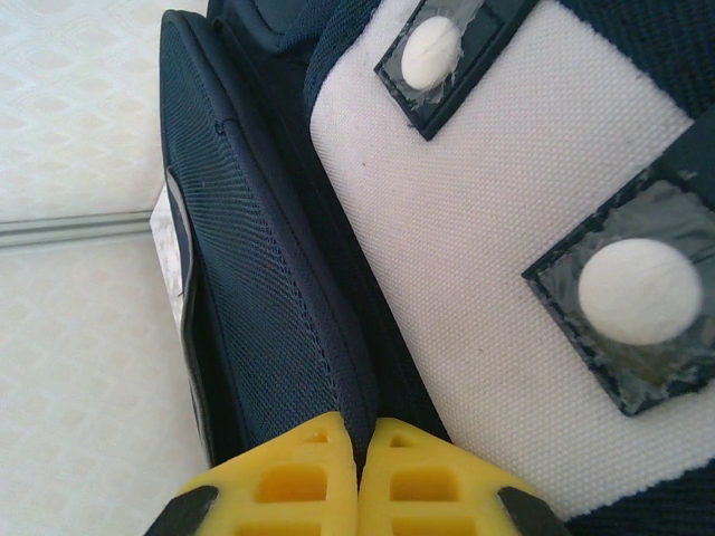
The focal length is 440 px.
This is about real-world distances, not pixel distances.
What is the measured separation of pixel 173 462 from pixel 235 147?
70.9cm

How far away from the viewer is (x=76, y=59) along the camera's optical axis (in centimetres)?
37.9

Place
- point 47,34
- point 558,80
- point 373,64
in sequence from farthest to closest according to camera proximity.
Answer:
1. point 47,34
2. point 373,64
3. point 558,80

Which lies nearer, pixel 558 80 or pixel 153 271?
pixel 558 80

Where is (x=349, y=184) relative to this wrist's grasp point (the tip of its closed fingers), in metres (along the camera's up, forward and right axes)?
(0.054, 0.003, -0.003)

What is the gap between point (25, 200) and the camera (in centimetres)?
58.1

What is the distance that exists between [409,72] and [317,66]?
0.030m

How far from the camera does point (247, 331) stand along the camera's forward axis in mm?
119

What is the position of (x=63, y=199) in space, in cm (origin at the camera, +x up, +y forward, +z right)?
(9.7, 61.2, -42.0)

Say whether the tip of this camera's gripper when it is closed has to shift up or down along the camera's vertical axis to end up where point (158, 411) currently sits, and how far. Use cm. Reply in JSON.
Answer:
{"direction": "down", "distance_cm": 19.2}

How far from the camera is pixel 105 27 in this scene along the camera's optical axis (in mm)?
359

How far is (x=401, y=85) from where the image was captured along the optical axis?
0.081 meters

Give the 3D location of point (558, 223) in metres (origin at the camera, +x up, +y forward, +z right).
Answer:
(0.006, 0.064, 0.029)

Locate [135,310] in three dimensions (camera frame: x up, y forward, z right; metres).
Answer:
(-0.071, 0.713, -0.368)

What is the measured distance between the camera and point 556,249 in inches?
2.47

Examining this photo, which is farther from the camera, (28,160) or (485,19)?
(28,160)

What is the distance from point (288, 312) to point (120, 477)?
27.43 inches

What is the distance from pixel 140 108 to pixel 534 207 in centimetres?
51.8

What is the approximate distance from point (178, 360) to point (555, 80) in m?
0.764

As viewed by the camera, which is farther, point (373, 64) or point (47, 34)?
point (47, 34)

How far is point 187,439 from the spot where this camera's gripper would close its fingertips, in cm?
70.8

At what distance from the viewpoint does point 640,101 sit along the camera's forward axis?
57 millimetres

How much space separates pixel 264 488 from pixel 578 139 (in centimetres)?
7.1

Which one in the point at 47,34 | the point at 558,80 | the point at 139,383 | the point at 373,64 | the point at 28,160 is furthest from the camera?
the point at 139,383

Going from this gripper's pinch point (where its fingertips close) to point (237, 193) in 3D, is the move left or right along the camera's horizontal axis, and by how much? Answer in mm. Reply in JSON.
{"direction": "left", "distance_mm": 32}

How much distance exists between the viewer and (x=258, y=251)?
0.342 feet

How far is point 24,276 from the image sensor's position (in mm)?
638
